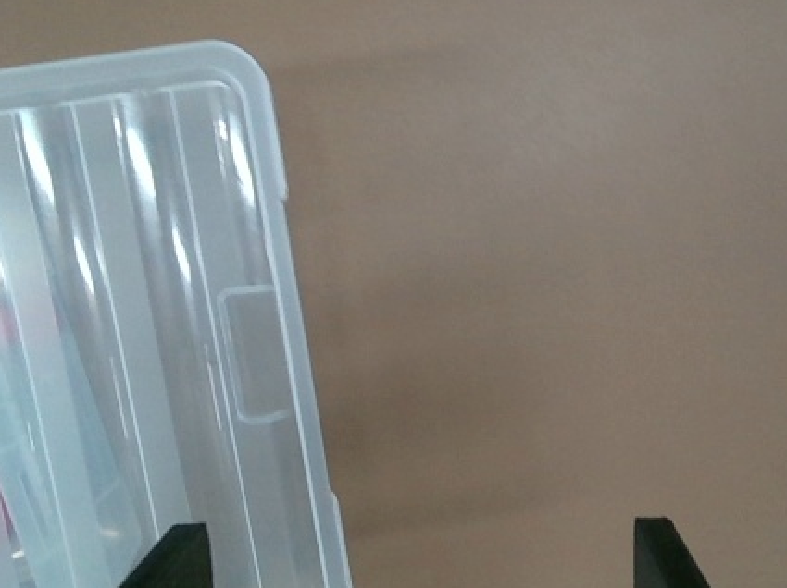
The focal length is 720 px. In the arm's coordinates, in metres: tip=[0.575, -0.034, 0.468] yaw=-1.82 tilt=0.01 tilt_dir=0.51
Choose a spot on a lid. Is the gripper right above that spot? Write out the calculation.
Lid: at (115, 344)
Going straight down, the gripper lands at: (459, 286)
Gap right in the image ~ -0.224 m
Gap up in the image ~ -0.017 m
Image right, in the arm's axes = (cos(yaw), sin(yaw)) = (cos(-1.82), sin(-1.82)) = (-0.247, -0.969)
Image up, in the arm's axes = (-sin(yaw), cos(yaw)) = (0.969, -0.247)
Move = gap right * image right + gap up * image up = -0.224 * (-0.247, -0.969) + (-0.017) * (0.969, -0.247) = (0.039, 0.221) m
New position = tip + move = (0.575, -0.034) + (0.039, 0.221) = (0.614, 0.187) m
Length of the move = sqrt(0.039**2 + 0.221**2) = 0.224 m
Lined up (within 0.02 m)? 0.224 >= 0.02, so no
